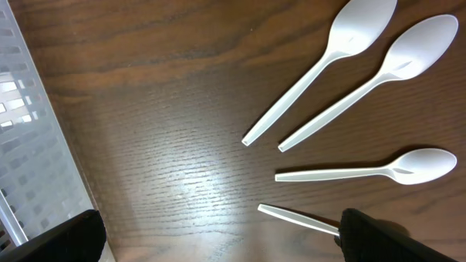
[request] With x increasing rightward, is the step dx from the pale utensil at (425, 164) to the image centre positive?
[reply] No.
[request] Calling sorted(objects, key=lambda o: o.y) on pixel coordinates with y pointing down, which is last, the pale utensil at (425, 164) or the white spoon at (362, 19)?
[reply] The pale utensil.
